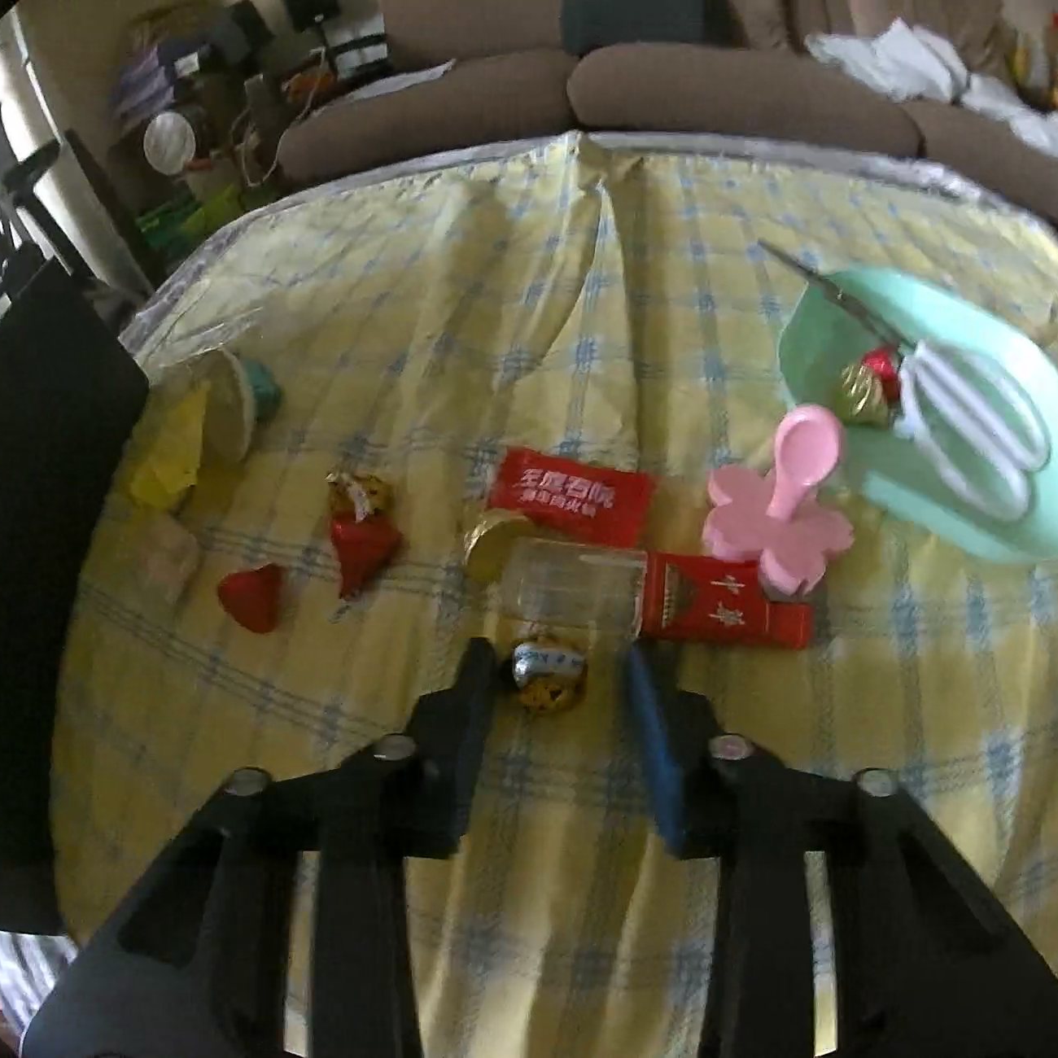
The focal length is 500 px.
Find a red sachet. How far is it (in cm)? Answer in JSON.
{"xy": [574, 493], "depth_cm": 14.3}
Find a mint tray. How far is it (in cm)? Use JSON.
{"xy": [823, 334], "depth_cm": 15.6}
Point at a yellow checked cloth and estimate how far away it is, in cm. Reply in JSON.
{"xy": [481, 310], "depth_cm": 20.5}
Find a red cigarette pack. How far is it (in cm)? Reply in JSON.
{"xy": [725, 609], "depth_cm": 12.0}
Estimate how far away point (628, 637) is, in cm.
12.5
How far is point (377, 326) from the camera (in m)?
0.213
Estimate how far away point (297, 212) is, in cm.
34.1
